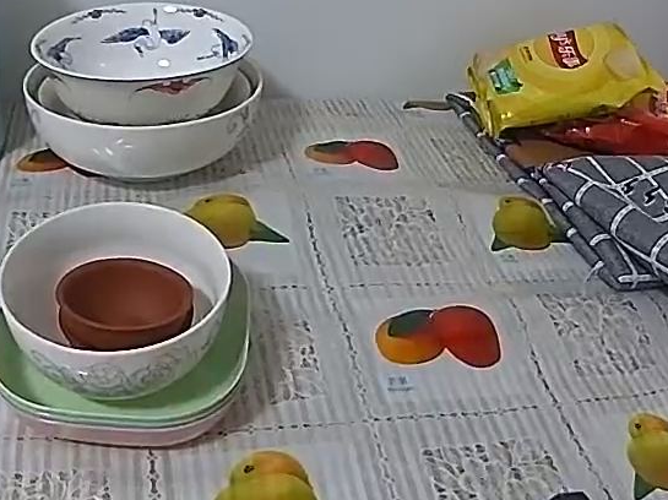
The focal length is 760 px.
[request] Does the white bowl at pixel (79, 234) need to be pushed right or left to be horizontally centred in the photo?
A: right
B: left
[reply] A
[request] Is the gripper opening of 7 inches too narrow to fit around the white bowl at pixel (79, 234)?
A: Yes
B: No
[reply] B
